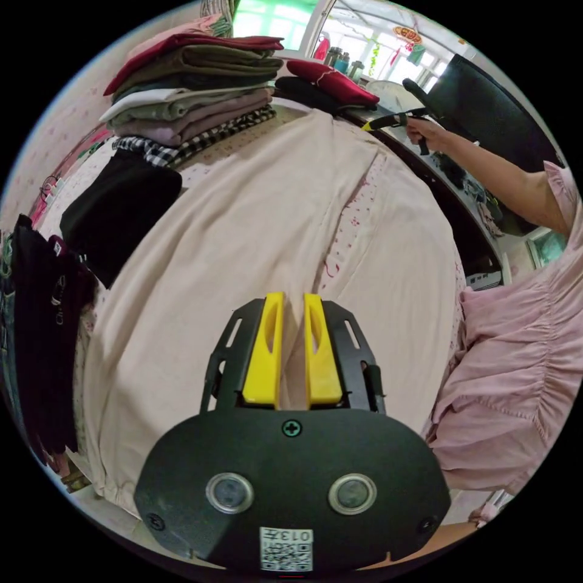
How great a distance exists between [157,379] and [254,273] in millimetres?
191

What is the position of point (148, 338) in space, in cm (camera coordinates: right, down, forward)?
(-18.7, 5.4, 17.0)

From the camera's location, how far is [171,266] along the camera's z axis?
0.197 metres

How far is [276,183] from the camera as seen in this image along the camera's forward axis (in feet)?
0.854

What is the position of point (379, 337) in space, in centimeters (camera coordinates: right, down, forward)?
(12.2, 5.8, 22.0)

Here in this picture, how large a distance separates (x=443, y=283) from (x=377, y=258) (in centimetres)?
19.9

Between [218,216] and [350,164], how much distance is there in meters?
0.324

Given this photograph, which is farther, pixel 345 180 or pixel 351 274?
pixel 345 180

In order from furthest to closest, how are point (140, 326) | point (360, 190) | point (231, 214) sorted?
1. point (360, 190)
2. point (231, 214)
3. point (140, 326)

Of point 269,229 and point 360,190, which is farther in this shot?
point 360,190

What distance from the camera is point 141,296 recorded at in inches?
7.00

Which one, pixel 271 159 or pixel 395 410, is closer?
pixel 395 410

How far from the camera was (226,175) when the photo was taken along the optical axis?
0.813 ft

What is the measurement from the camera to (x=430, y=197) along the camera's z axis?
36.4 cm

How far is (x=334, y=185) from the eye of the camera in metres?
0.284

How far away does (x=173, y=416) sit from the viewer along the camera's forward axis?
0.153 m

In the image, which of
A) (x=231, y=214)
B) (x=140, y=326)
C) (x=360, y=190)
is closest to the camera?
(x=140, y=326)

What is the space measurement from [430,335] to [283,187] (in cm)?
37.0

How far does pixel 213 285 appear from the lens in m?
0.203

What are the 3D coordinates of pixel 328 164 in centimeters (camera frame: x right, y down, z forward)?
(7.7, -28.5, 30.1)

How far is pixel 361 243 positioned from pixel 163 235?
12.04 inches

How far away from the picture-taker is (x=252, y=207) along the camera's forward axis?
240 mm

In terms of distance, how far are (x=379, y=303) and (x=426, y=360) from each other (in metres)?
0.146
